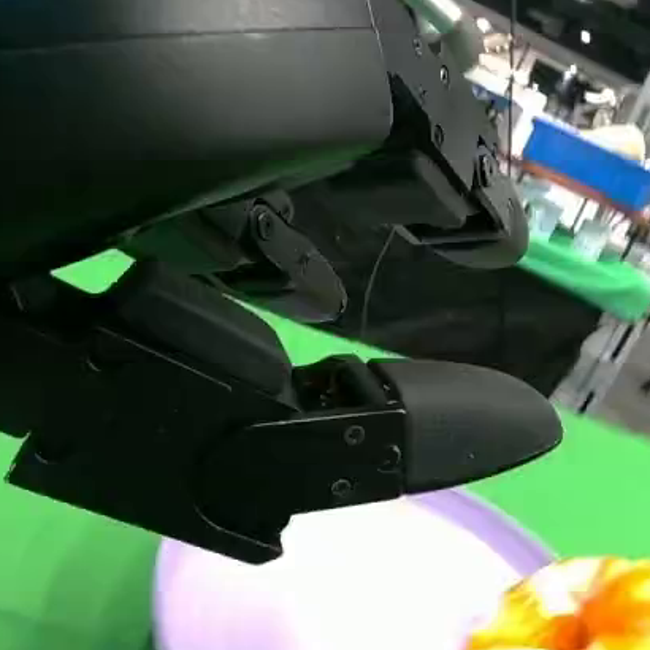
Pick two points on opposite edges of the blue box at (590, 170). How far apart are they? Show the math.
Actual size ≈ 6.4 cm
Endpoints: (584, 184), (601, 148)
Size in pixels = √((601 − 584)² + (184 − 148)²) = 40 px
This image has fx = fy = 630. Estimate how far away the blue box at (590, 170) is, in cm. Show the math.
Depth = focal length × actual size / size in pixels = 630 × 6.4 / 40 = 100.8 cm
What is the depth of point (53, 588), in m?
0.21
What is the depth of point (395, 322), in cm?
99.0
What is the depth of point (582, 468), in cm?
47.6
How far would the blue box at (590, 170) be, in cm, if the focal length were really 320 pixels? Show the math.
Depth = focal length × actual size / size in pixels = 320 × 6.4 / 40 = 51.2 cm
